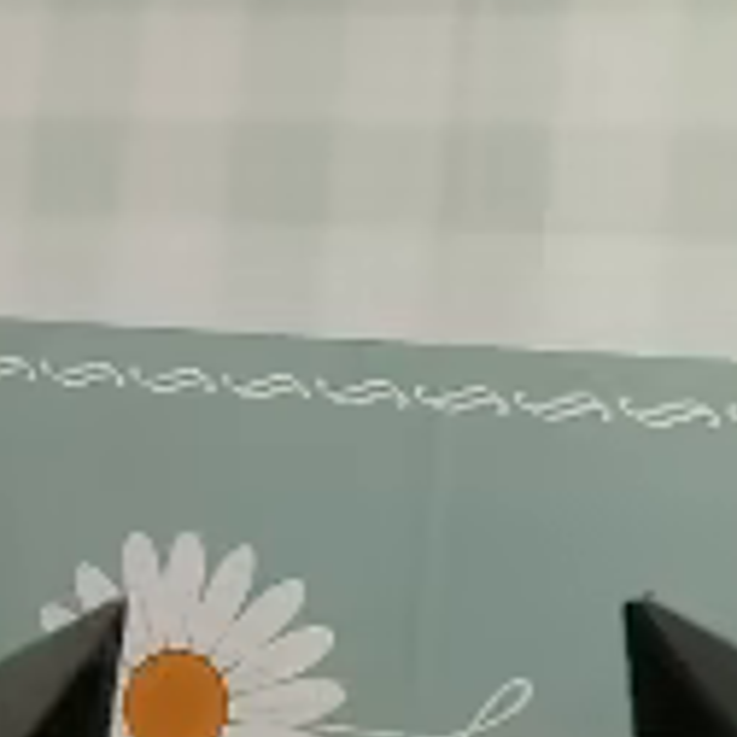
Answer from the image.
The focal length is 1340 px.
is the surface at <254, 184> closer than 200 millimeters to the camera
(a) Yes (b) No
Answer: b
Please report the distance between the lens and the surface at <90, 143>.
(a) 134 millimeters (b) 505 millimeters (c) 324 millimeters (d) 208 millimeters
Answer: b
Need depth of the surface at <225, 324> from the camera.
(a) 253 millimeters (b) 69 millimeters (c) 132 millimeters (d) 483 millimeters
Answer: d
